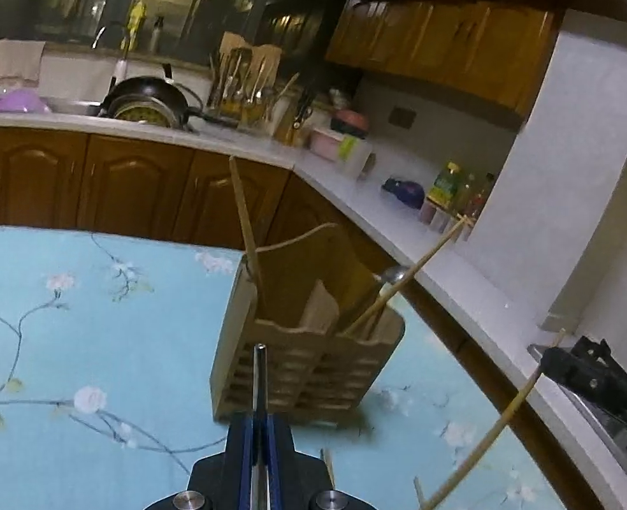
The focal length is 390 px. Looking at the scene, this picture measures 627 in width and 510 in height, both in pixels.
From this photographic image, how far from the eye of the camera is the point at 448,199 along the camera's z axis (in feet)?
4.664

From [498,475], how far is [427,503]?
0.474 ft

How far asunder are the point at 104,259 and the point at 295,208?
91.4 centimetres

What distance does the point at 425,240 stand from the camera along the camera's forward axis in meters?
1.100

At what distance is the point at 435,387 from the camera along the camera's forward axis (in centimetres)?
53.7

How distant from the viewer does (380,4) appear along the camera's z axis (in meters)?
1.529

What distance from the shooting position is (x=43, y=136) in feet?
3.213

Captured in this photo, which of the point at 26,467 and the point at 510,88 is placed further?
the point at 510,88

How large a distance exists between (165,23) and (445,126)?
1.329m

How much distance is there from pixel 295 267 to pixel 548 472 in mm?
513

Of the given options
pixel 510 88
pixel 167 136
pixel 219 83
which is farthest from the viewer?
pixel 219 83

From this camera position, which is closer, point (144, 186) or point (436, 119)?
point (144, 186)

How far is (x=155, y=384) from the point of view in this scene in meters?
0.352

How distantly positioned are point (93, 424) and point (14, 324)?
16.3 centimetres

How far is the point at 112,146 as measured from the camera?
110.8 centimetres

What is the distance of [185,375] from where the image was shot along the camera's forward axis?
0.380m

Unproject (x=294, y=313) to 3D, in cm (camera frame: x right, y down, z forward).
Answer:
(-1.7, 5.3, 35.3)

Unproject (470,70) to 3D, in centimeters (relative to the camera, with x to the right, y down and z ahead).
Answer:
(50.8, -59.9, 108.9)

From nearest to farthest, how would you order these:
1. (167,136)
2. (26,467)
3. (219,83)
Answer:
(26,467) < (167,136) < (219,83)

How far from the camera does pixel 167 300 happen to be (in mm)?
479

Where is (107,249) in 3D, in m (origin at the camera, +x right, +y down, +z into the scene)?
(-0.301, -0.016, 0.528)

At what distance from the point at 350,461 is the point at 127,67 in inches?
64.92

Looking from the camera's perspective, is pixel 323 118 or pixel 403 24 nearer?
pixel 403 24
